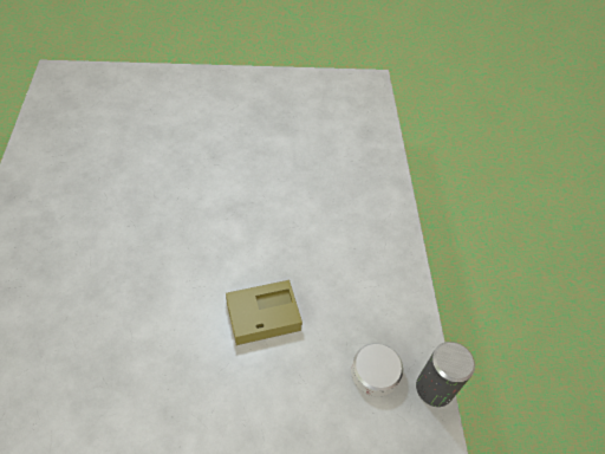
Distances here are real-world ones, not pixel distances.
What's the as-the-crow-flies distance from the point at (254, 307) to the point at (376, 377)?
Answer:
0.24 meters
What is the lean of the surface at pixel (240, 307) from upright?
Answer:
90°
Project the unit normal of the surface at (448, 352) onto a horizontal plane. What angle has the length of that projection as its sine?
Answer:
0°
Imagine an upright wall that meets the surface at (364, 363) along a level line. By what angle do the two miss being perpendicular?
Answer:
0°
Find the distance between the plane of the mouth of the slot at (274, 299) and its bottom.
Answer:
0.01 meters
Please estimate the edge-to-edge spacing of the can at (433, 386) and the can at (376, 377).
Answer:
0.03 meters
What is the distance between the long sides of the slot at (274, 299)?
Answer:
0.03 meters
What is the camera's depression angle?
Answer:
53°
